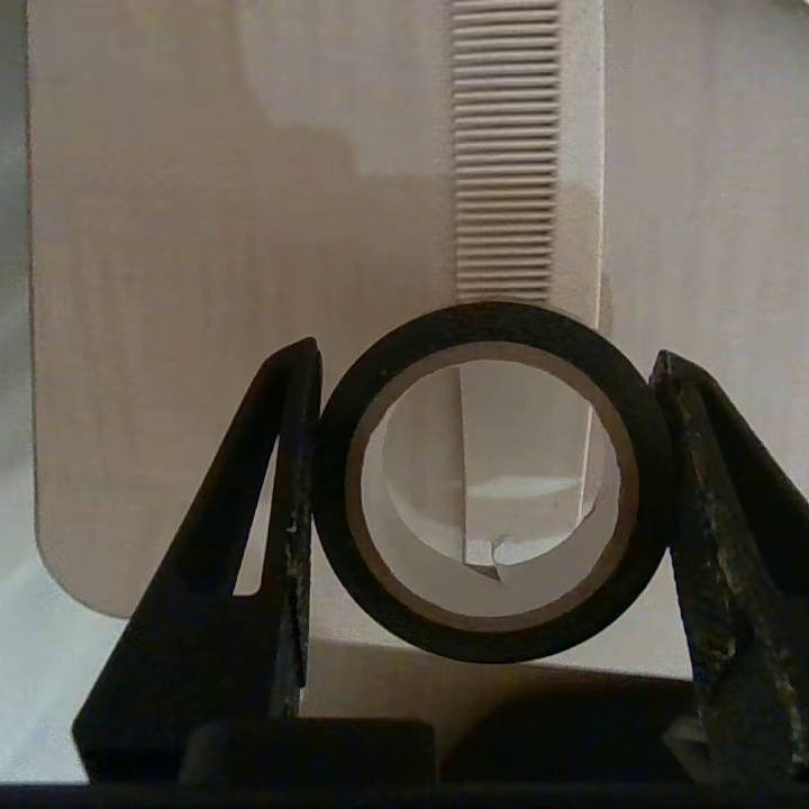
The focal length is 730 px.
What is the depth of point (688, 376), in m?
0.12
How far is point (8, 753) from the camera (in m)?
0.23
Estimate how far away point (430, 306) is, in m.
0.14
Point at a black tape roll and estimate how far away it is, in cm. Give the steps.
Location: (490, 329)
Endpoints: (494, 301), (494, 662)
Apparent size = 662 − 301 = 361 px
Real size ≈ 5.8 cm
Depth = focal length × real size ÷ apparent size = 730 × 5.8 ÷ 361 = 11.7 cm
